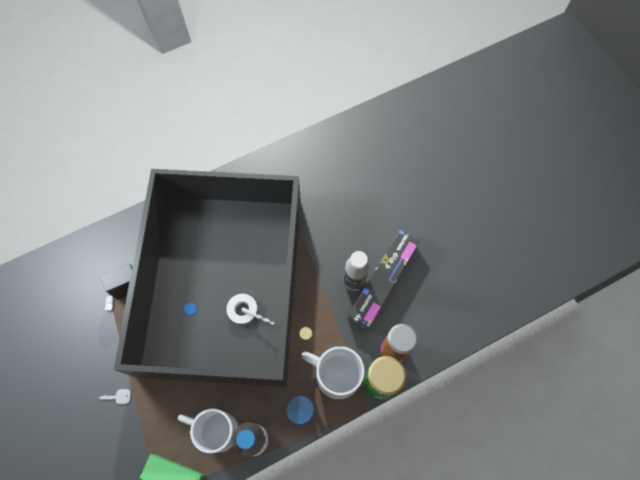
Prompt: Could you estimate how far the can at (384, 378) is from the camera?
1) 109.3 inches
2) 64.8 inches
3) 184.4 inches
4) 38.4 inches
Response: 4)

Prompt: Could you estimate how far the surface at (517, 166) is from the camera?
1) 49.5 inches
2) 70.6 inches
3) 34.7 inches
4) 24.3 inches
Response: 1)

Prompt: Could you estimate how far the mug at (337, 371) is from the camera?
1) 43.0 inches
2) 70.7 inches
Response: 1)

Prompt: Could you estimate how far the box at (117, 281) is from the camera?
1) 64.5 inches
2) 43.0 inches
3) 145.4 inches
4) 96.8 inches
Response: 2)

Prompt: Could you estimate how far the surface at (231, 191) is from the camera?
1) 73.3 inches
2) 46.4 inches
3) 29.3 inches
4) 18.6 inches
Response: 2)

Prompt: Could you estimate how far the surface at (77, 238) is from the camera?
1) 23.4 inches
2) 47.1 inches
3) 11.6 inches
4) 5.8 inches
Response: 2)

Prompt: Camera-to-surface at (192, 160) range?
1) 160.1 inches
2) 86.9 inches
Response: 2)

Prompt: Estimate the distance between the camera and the surface at (192, 345).
1) 43.8 inches
2) 8.0 inches
3) 14.0 inches
4) 24.8 inches
Response: 1)

